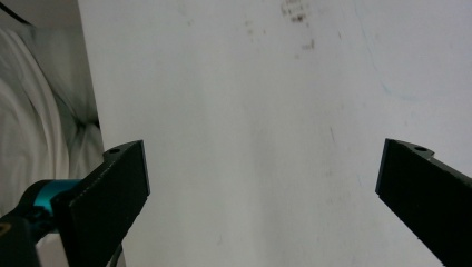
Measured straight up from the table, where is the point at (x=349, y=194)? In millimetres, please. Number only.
0
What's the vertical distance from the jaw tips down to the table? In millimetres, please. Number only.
140
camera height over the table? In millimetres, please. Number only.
253
